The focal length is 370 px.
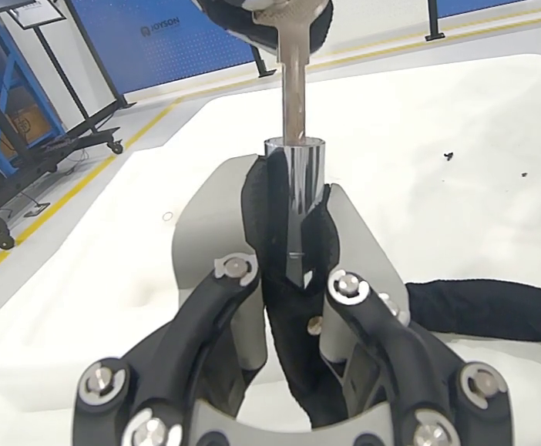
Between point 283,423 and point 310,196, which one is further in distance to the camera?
point 283,423

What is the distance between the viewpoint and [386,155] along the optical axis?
1.320 ft

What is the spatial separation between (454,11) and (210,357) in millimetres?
3218

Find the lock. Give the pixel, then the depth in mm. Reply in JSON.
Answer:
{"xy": [292, 179], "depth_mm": 115}

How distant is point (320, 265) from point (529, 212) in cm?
25.3

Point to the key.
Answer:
(300, 85)

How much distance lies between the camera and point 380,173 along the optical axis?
1.240 ft

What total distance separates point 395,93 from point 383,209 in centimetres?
29.2

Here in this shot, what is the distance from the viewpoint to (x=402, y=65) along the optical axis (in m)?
2.399

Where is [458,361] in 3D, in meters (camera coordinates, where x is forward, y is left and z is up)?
(0.078, -0.040, -0.030)

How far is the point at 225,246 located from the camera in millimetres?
103

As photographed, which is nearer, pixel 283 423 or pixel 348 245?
pixel 348 245

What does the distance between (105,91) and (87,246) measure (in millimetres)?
3790

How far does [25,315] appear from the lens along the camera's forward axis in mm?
277

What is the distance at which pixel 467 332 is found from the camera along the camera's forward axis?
0.707 feet

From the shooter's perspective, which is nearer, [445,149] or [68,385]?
[68,385]

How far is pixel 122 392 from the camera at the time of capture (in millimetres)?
74

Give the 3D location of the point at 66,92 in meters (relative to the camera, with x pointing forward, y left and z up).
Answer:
(3.097, 1.727, 1.098)

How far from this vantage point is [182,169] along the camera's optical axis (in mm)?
427
